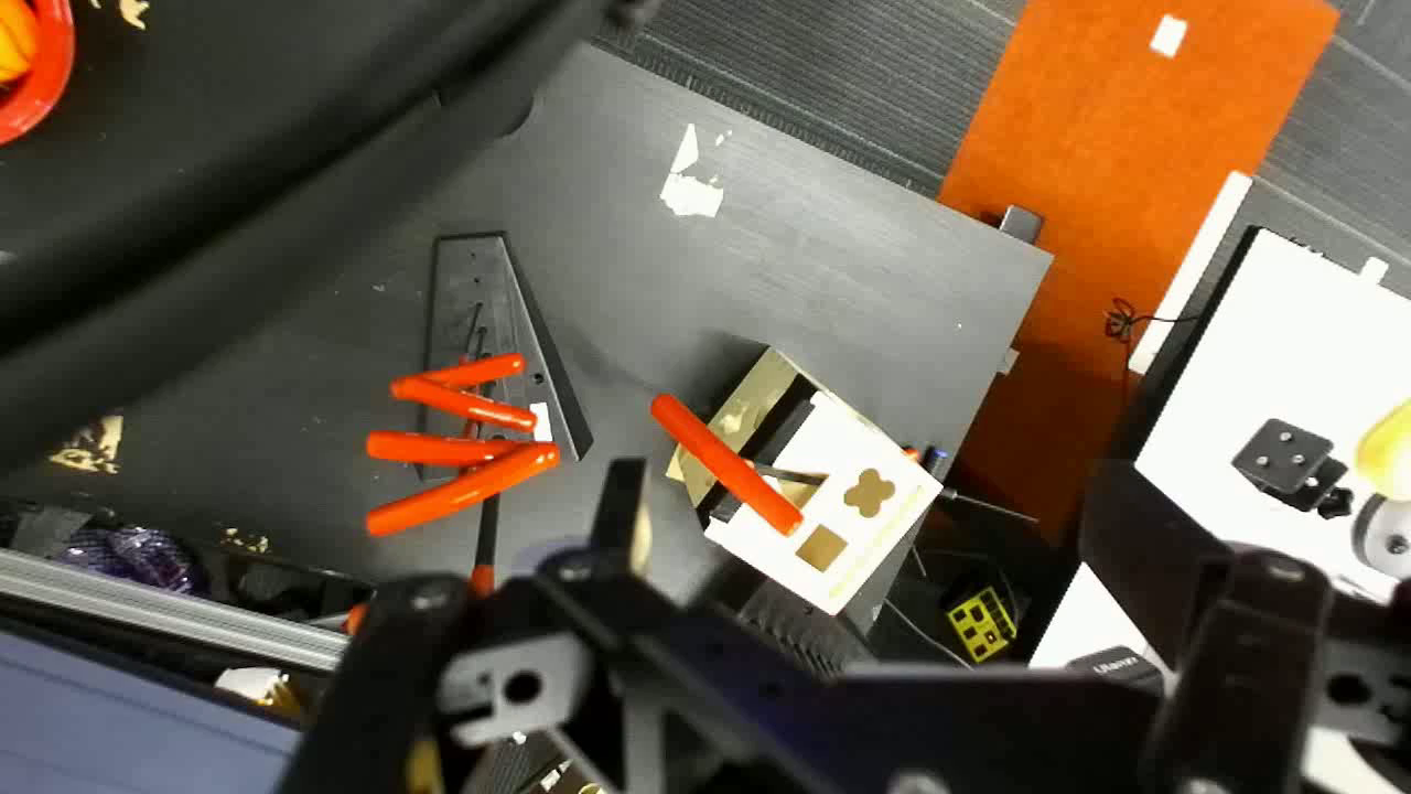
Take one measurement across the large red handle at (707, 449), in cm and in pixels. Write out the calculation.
Actual span ≈ 12.6 cm
Edges: (653, 400), (795, 529)
Apparent span = √((795 - 653)² + (529 - 400)²) = 192 px
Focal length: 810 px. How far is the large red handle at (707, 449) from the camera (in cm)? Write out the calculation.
Distance = focal length × actual span / apparent span = 810 × 12.6 / 192 = 53.2 cm
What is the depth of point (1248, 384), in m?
0.976
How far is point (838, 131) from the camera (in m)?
1.526
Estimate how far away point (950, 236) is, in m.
0.742
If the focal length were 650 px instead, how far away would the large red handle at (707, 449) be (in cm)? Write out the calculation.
Distance = focal length × actual span / apparent span = 650 × 12.6 / 192 = 42.7 cm
